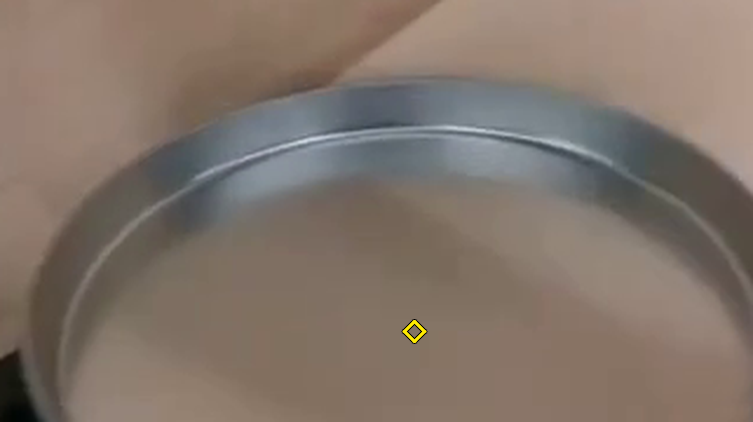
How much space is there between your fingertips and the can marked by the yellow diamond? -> The distance separating the can marked by the yellow diamond from the fingertips is 0.027 m.
